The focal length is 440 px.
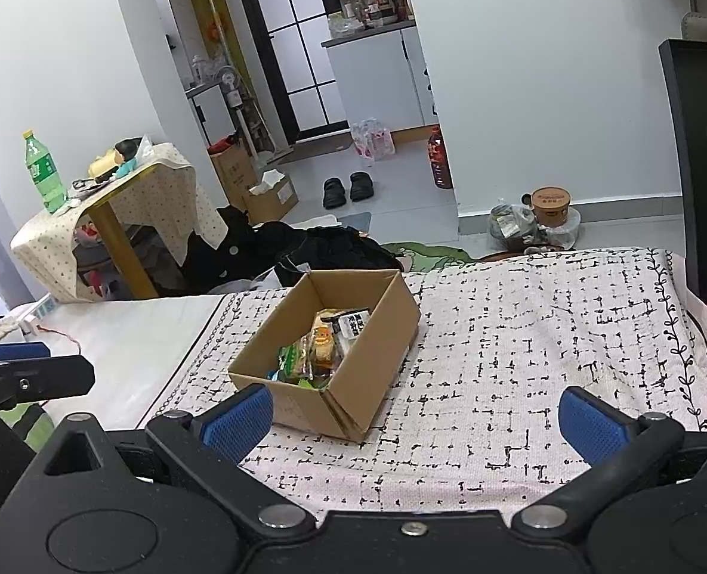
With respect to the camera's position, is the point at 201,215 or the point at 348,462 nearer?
the point at 348,462

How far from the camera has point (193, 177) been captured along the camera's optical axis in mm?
1211

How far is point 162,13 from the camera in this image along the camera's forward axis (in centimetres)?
271.5

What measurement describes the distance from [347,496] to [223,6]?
366.8 cm

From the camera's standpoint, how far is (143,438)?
0.283 ft

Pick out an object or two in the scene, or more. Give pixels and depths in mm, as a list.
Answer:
- packets (321, 344): 539 mm
- small covered table (121, 186): 943 mm

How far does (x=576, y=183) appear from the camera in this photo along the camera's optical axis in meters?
1.454

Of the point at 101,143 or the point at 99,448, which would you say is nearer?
the point at 99,448

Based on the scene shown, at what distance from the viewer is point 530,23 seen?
3.830 ft

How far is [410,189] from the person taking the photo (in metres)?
2.181

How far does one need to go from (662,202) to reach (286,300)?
1.476 m

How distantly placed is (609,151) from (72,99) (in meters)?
2.296

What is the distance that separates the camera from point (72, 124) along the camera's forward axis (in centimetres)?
171.9

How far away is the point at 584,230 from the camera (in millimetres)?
1470

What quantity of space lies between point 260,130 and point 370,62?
1.257 metres

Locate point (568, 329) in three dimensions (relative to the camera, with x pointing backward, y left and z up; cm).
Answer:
(-48.4, -25.4, -5.2)

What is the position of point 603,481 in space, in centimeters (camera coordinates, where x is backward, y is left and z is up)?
(-6.0, -4.0, -3.3)

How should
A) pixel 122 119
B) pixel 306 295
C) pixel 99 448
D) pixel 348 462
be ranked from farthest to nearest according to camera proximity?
1. pixel 122 119
2. pixel 306 295
3. pixel 348 462
4. pixel 99 448
